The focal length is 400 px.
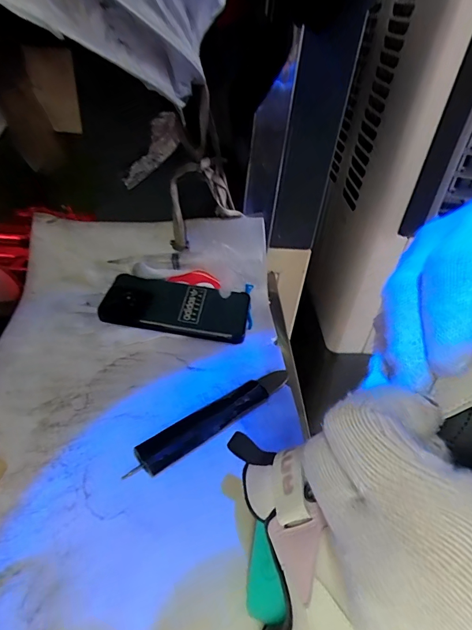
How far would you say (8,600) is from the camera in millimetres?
244

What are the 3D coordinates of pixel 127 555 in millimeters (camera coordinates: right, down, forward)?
(-74, 164, 272)

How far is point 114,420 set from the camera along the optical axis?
356 mm

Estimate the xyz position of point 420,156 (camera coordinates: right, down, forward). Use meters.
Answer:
(0.266, -0.227, 0.575)

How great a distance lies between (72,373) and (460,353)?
1.109 ft

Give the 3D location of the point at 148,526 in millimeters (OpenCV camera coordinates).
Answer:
(-63, 153, 289)

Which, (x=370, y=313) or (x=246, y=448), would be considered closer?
(x=246, y=448)

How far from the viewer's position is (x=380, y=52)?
0.62m

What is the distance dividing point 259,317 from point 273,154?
0.19 meters

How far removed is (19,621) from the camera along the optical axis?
0.779 feet

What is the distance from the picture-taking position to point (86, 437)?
339 millimetres

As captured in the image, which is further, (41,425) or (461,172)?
(461,172)

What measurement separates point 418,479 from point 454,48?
1.873 ft

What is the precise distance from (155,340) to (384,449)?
0.32 meters

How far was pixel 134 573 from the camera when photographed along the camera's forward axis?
263mm

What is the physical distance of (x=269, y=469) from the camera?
25.2cm

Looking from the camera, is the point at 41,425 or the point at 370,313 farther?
the point at 370,313

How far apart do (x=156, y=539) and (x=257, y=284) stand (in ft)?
1.03

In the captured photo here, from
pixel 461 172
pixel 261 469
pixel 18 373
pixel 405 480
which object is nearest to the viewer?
pixel 405 480

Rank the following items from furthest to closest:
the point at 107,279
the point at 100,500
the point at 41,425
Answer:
the point at 107,279 → the point at 41,425 → the point at 100,500

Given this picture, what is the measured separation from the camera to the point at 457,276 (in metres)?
0.18

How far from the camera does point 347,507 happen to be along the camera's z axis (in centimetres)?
15.0

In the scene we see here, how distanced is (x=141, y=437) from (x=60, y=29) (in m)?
0.29
